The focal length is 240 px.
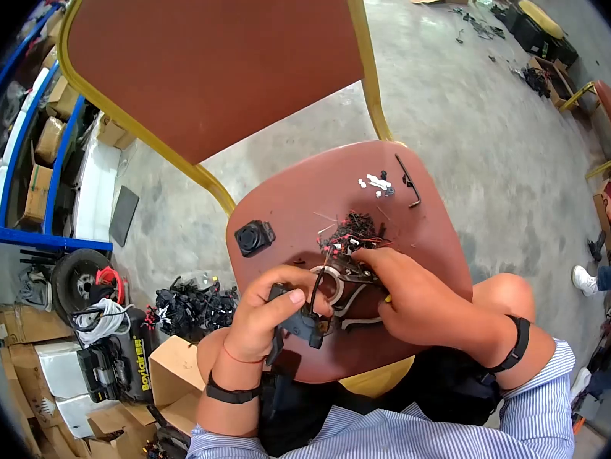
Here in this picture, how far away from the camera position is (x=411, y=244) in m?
0.340

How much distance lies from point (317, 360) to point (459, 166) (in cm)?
86.0

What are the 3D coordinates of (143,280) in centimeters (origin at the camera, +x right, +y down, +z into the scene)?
(-87.7, 27.0, 102.7)

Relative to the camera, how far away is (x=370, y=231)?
0.359 metres

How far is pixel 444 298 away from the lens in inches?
7.96

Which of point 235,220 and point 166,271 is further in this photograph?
point 166,271

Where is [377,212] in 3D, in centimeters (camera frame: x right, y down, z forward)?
(11.5, -2.8, 36.3)

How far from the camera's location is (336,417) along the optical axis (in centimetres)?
33.8

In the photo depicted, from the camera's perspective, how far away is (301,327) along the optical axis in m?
0.241

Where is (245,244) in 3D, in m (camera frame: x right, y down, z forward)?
(-0.099, 0.025, 0.378)

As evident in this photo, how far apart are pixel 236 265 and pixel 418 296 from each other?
1.048ft

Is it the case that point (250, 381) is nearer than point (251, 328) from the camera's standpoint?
No

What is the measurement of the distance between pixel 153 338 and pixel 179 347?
22.42 inches

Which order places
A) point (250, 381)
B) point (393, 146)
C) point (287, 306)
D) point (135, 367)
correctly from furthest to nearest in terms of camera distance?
point (135, 367) > point (393, 146) > point (250, 381) > point (287, 306)

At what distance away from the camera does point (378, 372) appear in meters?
0.505

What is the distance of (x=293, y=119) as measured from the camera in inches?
36.81

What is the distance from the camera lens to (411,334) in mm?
206

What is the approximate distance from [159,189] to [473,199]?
57.42 inches

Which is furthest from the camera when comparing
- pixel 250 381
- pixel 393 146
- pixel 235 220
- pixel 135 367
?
pixel 135 367

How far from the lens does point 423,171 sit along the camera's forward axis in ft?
1.152

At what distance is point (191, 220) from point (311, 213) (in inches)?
30.26

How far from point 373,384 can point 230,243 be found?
1.553 feet
